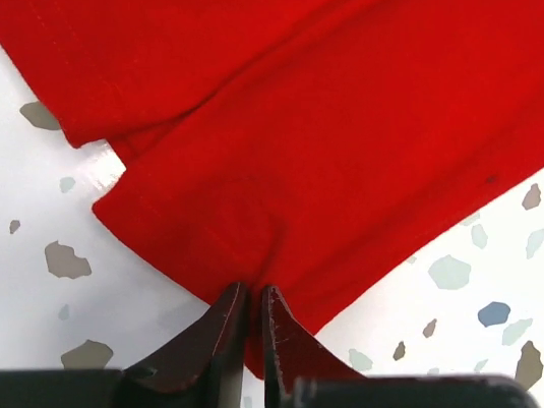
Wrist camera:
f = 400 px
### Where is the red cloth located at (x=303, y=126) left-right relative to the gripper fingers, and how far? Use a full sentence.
To be in line with the red cloth located at (x=303, y=126), the fingertips should slide 1.9 cm to the right.

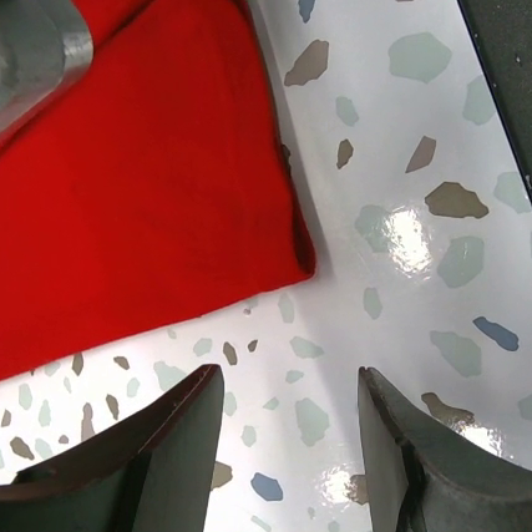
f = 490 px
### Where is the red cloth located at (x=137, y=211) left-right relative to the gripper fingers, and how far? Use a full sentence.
To be in line with the red cloth located at (x=137, y=211), the fingertips should slide 7.1 cm to the left.

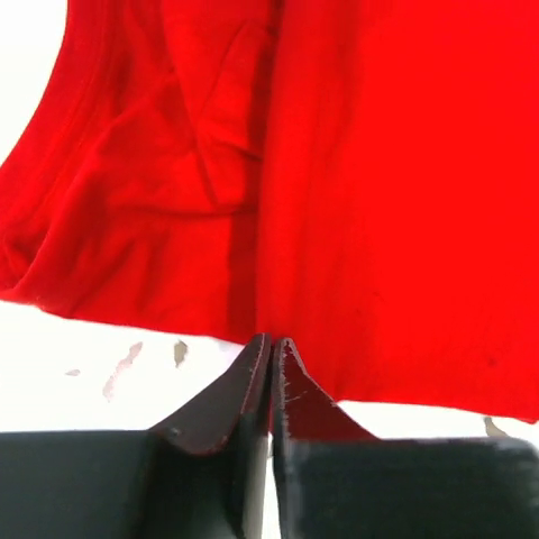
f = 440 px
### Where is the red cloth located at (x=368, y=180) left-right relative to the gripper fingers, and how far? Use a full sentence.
To be in line with the red cloth located at (x=368, y=180), the fingertips should slide 3.9 cm to the right.

